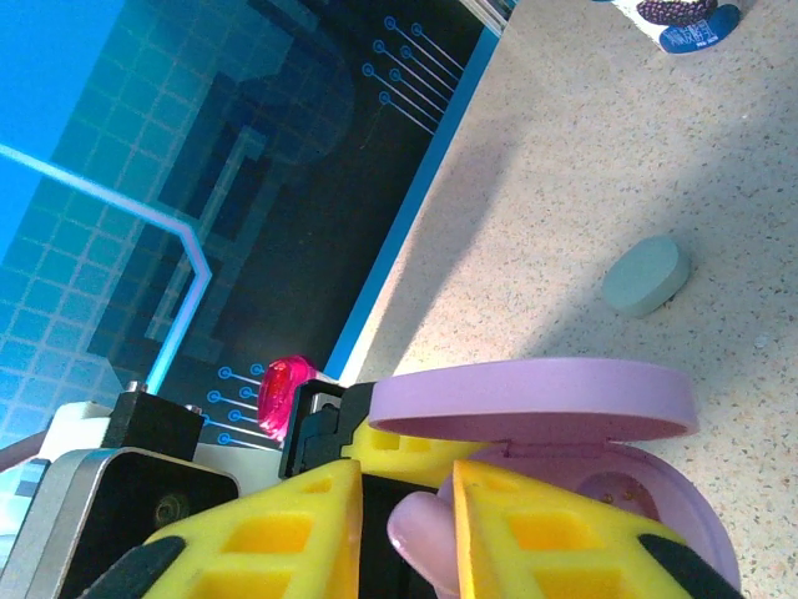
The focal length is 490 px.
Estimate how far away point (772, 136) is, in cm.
32.7
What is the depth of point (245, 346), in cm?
68.1
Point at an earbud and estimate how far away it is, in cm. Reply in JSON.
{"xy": [424, 537], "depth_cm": 9.9}
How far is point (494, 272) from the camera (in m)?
0.50
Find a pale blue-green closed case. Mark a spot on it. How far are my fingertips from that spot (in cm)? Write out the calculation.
Where the fingertips would meet: at (408, 486), depth ≈ 9.3 cm
Pale blue-green closed case: at (645, 275), depth ≈ 33.7 cm
Forward = object depth − fingertip depth = 33.7 − 9.3 = 24.4 cm
Right of the fingertips ≈ 16.8 cm
Down from the fingertips ≈ -5.5 cm
Distance = √(forward² + right² + down²) = √(24.4² + 16.8² + (-5.5)²) = 30.1 cm
